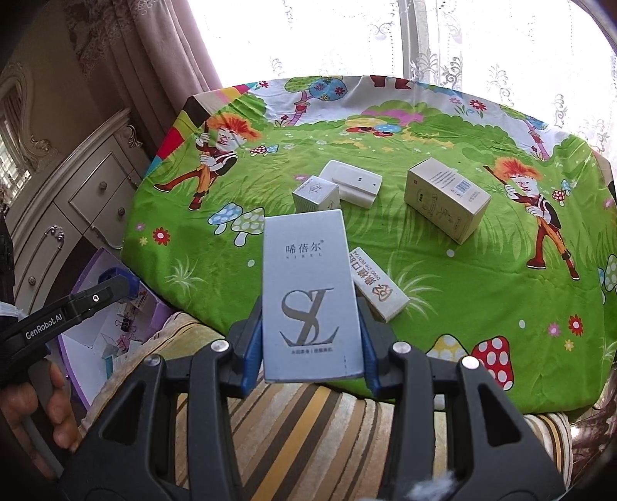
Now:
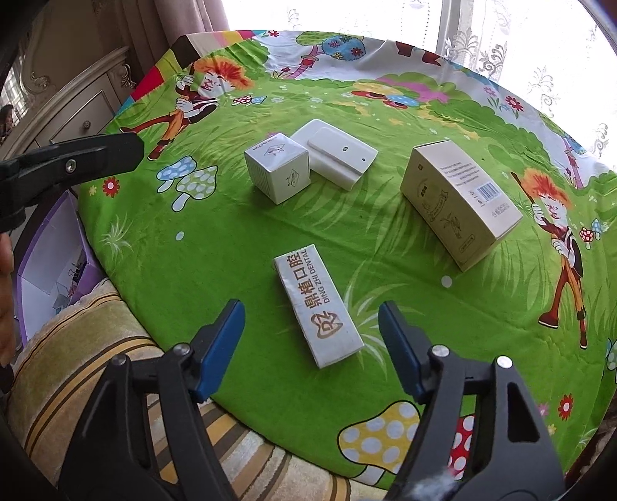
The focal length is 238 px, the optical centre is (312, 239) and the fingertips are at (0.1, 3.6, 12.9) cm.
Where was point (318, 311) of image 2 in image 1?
[375, 285]
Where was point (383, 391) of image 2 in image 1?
[429, 331]
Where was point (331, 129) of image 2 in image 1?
[346, 166]
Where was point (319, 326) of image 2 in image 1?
[378, 294]
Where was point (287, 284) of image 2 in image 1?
[349, 274]
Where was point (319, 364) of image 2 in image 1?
[385, 318]
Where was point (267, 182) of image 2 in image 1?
[315, 212]
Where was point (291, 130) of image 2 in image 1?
[312, 171]
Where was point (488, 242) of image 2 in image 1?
[470, 219]
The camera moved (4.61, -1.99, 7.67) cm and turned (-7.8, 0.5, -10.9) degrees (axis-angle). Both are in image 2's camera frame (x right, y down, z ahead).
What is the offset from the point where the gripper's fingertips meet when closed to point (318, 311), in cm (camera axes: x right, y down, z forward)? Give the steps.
Match in image 1: (375, 285)
Lens distortion: small
Corrected for the turn = (375, 285) rotated by (7.8, -0.5, 10.9) degrees = (365, 263)
Parallax in y = 263 - 311 = -48 px
Pixels from centre = 263 - 239 = 24 px
Depth = (focal length * move down - pixels from centre * move ahead) / parallax = (238 * (-1.99) - 24 * 7.67) / (-48) = (-473.62 - 184.08) / (-48) = -657.7 / (-48) = 13.7 cm
Right of the camera: about 0.3 cm
Down from the camera: about 4.3 cm
From the fingertips = (right, down, depth) - fingertips = (0.3, 4.3, 13.7) - (0.1, 3.6, 12.9) = (0.2, 0.7, 0.8) cm
Is that point where the fingertips would close? maybe
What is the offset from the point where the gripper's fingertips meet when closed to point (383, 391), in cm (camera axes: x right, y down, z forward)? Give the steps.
Match in image 1: (429, 331)
Lens distortion: too large to triangulate
Depth by eye: about 12.5 cm
Right of the camera: about 4.6 cm
Down from the camera: about 9.8 cm
From the fingertips = (right, down, depth) - fingertips = (4.6, 9.8, 12.5) - (0.1, 3.6, 12.9) = (4.5, 6.2, -0.4) cm
Is that point where the fingertips would close? no
